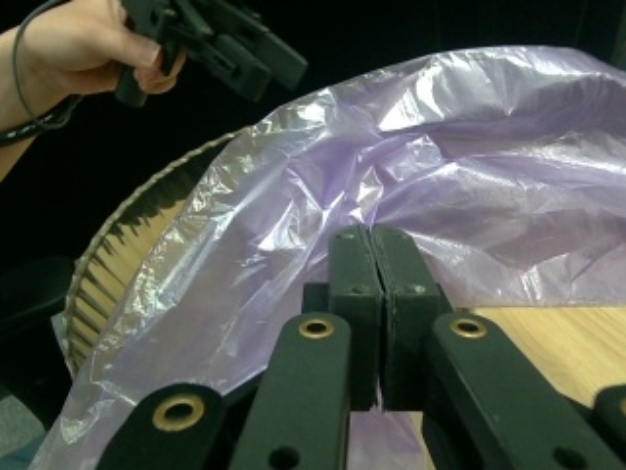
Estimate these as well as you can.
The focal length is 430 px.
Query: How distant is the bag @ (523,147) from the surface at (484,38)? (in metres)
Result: About 1.582 metres.
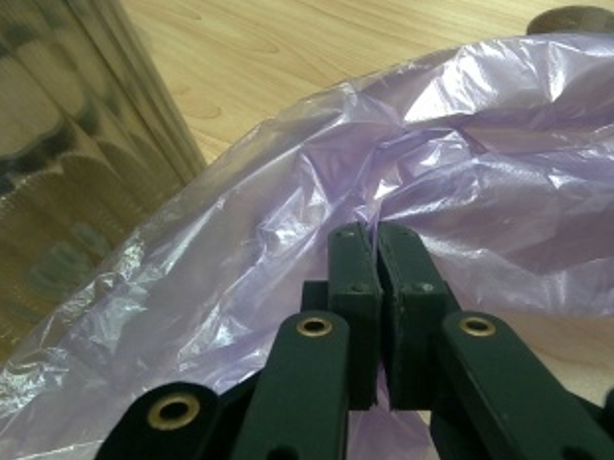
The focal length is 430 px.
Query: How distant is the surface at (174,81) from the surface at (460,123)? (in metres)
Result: About 0.229 metres.
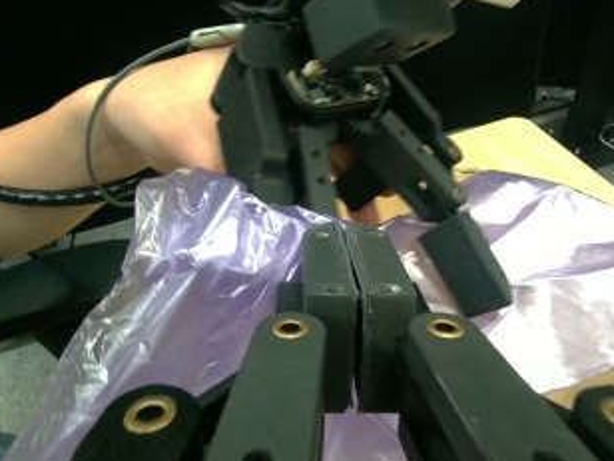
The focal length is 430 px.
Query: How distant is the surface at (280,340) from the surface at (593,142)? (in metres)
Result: About 1.802 metres.
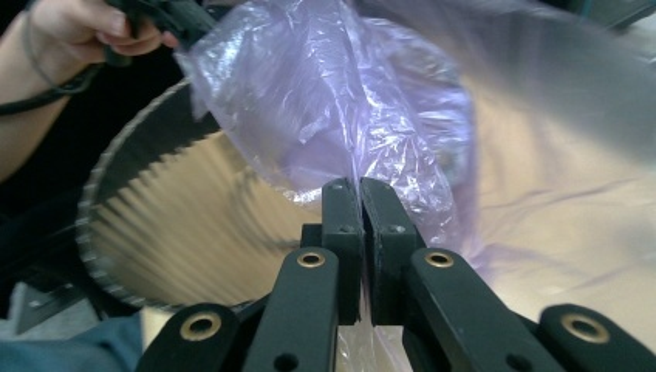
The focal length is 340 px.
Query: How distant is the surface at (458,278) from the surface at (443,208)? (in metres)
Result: About 0.071 metres.
